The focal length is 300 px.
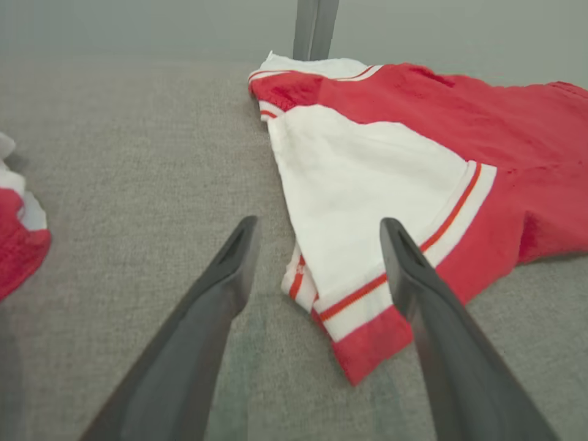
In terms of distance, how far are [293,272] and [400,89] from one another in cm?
24.6

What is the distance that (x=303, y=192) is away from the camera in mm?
167

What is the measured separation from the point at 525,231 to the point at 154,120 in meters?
0.251

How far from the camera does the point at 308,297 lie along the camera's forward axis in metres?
0.135

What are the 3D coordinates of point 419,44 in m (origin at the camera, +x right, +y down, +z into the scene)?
(0.280, -0.394, 0.635)

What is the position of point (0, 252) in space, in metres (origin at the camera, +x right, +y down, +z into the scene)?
(-0.125, 0.014, 0.127)

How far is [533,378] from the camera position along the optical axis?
0.432 ft

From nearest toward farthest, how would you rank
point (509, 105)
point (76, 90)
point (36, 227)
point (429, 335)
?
1. point (429, 335)
2. point (36, 227)
3. point (76, 90)
4. point (509, 105)

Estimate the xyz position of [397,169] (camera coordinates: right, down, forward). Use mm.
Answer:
(64, -31, 179)

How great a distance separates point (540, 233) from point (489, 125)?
0.479 ft

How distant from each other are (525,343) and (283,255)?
128 mm

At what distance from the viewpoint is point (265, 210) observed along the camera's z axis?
17.3 centimetres

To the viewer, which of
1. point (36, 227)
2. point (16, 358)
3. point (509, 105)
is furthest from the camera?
point (509, 105)

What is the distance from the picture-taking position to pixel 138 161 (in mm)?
187

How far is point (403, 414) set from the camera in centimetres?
11.9

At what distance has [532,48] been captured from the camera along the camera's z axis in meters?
0.685

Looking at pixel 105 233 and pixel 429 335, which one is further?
pixel 105 233

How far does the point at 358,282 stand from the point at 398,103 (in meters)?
0.209

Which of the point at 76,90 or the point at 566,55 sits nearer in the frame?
the point at 76,90

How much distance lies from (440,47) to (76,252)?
2.580 feet

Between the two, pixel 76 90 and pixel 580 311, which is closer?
pixel 580 311

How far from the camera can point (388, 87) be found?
0.296 metres

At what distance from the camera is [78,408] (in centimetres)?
10.8
